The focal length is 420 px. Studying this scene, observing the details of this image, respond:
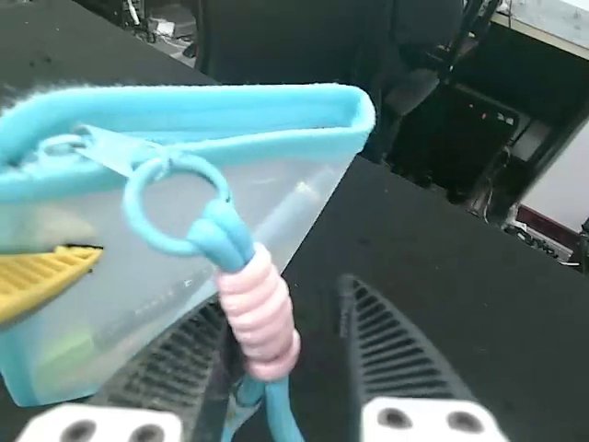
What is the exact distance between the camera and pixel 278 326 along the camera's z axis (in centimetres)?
10.5

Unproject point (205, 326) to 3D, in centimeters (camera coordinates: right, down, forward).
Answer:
(-2.0, 2.6, 10.1)

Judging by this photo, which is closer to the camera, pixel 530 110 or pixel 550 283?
pixel 550 283

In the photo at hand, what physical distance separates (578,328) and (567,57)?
49.60 inches

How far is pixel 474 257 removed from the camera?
392 millimetres

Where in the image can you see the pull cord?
(262, 322)

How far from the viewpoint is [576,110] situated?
136.5cm

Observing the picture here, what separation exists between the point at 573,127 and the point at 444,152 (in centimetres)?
40.4

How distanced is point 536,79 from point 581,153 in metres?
0.323

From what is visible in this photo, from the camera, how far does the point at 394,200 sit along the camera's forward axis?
0.426m

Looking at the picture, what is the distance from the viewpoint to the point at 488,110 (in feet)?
4.587

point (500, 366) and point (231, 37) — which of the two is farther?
point (231, 37)

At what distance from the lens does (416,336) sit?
10.0 centimetres

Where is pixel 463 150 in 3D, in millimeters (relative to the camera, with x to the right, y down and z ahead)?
(632, -240, 1517)

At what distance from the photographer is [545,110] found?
1.421m

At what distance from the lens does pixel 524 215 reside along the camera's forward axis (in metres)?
1.633

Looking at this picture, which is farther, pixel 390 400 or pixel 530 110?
pixel 530 110

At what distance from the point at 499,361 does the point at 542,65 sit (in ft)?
4.379
